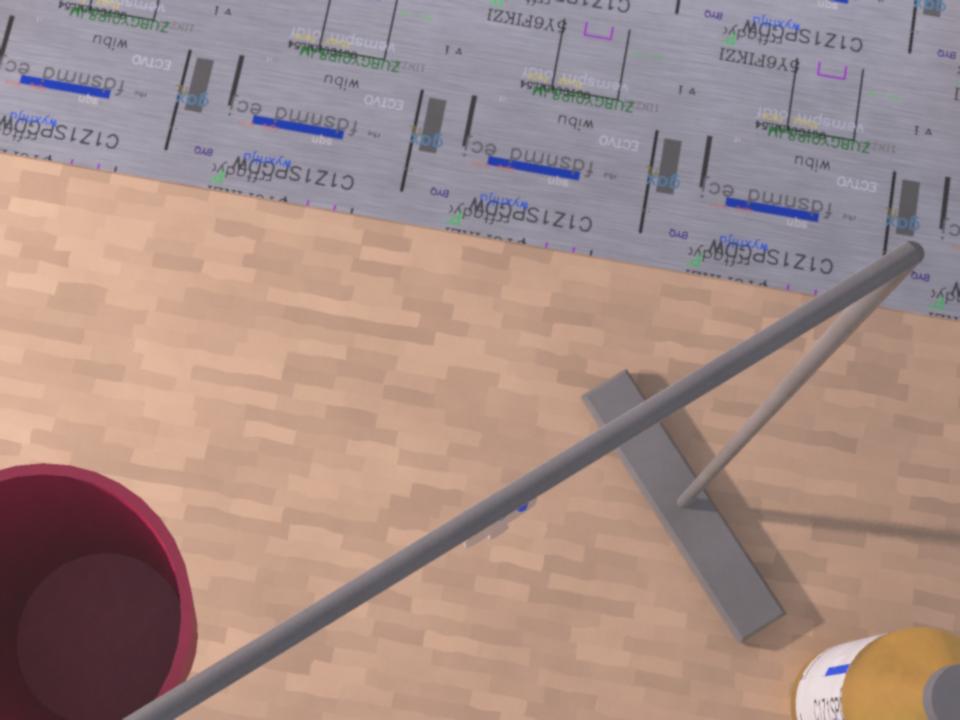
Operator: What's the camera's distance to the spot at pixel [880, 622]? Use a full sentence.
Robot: The camera sees the spot at pixel [880, 622] at a depth of 833 millimetres.
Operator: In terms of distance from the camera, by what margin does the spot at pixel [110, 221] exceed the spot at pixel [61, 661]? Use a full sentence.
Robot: How much farther the spot at pixel [110, 221] is than the spot at pixel [61, 661] from the camera: 427 millimetres.
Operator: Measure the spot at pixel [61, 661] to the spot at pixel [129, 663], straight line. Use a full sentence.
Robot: Taking depth into account, the spot at pixel [61, 661] and the spot at pixel [129, 663] are 20 millimetres apart.
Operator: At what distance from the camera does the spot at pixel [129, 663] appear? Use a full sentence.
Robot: From the viewpoint of this photo, the spot at pixel [129, 663] is 459 millimetres away.
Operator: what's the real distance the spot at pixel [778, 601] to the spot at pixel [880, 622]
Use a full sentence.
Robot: The 3D distance between the spot at pixel [778, 601] and the spot at pixel [880, 622] comes to 59 millimetres.
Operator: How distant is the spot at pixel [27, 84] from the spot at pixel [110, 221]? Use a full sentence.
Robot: The spot at pixel [110, 221] and the spot at pixel [27, 84] sit about 871 millimetres from each other.
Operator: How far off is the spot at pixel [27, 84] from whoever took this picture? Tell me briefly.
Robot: The depth of the spot at pixel [27, 84] is 1678 millimetres.
